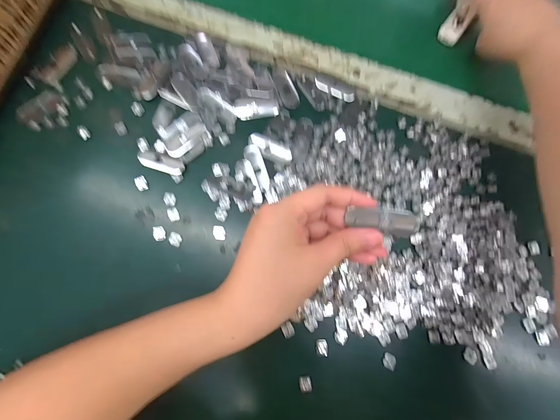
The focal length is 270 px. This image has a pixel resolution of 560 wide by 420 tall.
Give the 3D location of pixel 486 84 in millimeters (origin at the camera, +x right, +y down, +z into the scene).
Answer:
(275, -168, 359)

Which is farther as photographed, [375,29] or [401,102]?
[375,29]

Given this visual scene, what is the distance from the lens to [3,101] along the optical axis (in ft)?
0.952

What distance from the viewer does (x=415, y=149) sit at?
11.83 inches

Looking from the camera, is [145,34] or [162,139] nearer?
[162,139]

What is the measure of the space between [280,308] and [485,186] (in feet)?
0.886

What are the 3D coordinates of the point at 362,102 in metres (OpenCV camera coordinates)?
(0.097, -0.125, 0.314)

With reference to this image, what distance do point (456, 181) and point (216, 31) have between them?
33.1 centimetres

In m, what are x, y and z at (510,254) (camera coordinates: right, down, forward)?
(0.233, 0.045, 0.272)

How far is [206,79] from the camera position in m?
0.312

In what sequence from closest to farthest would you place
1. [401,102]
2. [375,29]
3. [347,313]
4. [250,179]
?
[347,313], [250,179], [401,102], [375,29]

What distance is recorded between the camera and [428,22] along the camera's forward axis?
16.01 inches

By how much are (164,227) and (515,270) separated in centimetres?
35.5

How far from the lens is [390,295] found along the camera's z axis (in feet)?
0.864

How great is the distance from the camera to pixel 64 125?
0.986 feet

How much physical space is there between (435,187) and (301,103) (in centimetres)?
17.6

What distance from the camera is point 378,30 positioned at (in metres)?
0.459

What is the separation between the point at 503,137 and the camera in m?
0.305

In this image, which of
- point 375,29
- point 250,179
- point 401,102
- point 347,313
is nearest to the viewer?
point 347,313

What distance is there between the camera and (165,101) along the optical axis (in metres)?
0.309

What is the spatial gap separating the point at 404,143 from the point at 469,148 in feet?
0.238
